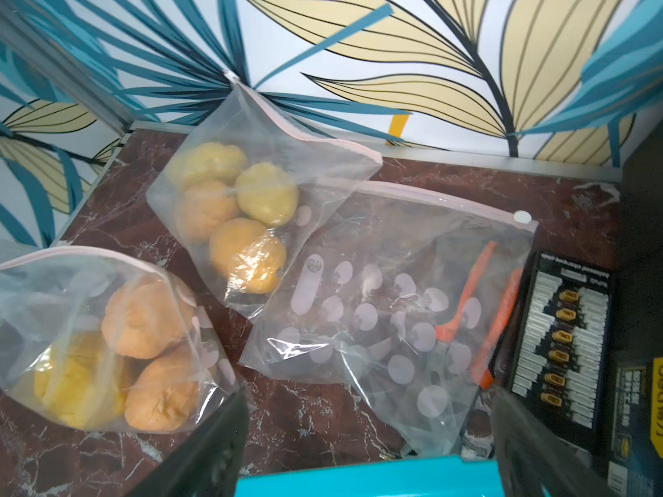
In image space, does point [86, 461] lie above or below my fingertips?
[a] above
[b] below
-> [b]
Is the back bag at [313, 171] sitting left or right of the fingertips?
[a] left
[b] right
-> [a]
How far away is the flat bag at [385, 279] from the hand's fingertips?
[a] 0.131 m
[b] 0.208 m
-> [b]
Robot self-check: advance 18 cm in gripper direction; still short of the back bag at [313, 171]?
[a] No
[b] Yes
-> [b]
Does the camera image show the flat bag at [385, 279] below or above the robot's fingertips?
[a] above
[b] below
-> [a]
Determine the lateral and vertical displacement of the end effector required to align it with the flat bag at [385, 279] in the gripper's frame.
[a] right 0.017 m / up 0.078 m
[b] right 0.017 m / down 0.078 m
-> [b]
